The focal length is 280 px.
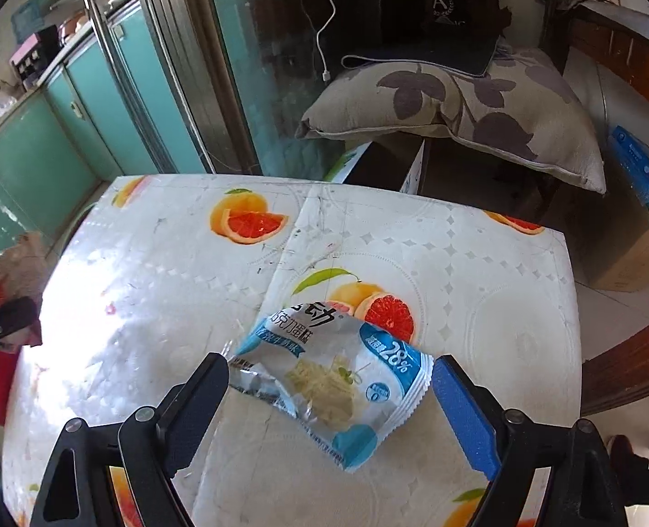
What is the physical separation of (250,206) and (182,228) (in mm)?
68

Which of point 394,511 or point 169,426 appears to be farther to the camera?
point 394,511

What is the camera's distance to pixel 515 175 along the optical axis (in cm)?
79.6

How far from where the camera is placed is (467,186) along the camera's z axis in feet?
2.888

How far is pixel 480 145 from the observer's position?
35.3 cm

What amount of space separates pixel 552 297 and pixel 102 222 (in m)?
0.467

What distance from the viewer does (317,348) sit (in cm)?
15.9

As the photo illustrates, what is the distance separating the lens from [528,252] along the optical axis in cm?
18.6

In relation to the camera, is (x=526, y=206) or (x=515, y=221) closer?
(x=515, y=221)

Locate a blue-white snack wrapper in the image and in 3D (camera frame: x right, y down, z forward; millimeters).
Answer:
(342, 382), at (10, 67, 148)

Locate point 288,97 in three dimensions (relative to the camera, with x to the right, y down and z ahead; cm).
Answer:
(-5.8, -26.8, 39.7)

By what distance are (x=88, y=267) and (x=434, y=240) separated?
0.343 metres

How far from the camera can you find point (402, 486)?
11.6 centimetres

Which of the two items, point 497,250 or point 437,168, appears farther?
point 437,168

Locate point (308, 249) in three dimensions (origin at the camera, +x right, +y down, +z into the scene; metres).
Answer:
(-0.012, -0.010, 0.206)

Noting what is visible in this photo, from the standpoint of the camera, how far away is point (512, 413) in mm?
64

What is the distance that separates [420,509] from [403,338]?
0.108 m

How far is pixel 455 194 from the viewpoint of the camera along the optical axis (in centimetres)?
86.1

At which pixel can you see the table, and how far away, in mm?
(486, 291), 173 mm

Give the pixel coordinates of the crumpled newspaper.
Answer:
(17, 263)
